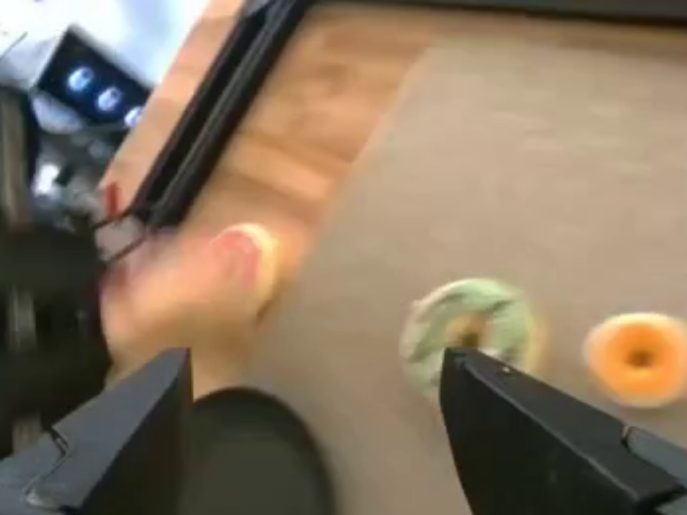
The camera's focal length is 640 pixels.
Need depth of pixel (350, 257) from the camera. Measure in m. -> About 0.497 m
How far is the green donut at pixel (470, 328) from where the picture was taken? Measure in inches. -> About 15.4 in
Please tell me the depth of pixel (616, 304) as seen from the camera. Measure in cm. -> About 37.7 cm
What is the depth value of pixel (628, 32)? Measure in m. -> About 0.443 m
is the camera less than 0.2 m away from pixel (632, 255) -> No
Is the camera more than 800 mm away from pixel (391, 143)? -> No
